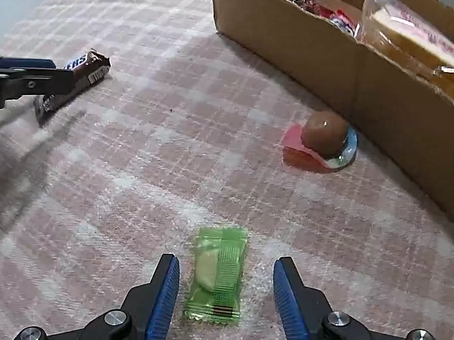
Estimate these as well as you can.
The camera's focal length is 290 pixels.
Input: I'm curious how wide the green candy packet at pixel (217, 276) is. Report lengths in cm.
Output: 2.3 cm
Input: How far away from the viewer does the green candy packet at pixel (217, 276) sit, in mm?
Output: 130 mm
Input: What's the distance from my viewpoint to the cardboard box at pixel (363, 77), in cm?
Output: 13.8 cm
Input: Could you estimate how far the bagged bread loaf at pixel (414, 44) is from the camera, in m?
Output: 0.133 m
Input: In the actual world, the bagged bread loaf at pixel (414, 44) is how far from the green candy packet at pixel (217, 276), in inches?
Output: 7.0 in
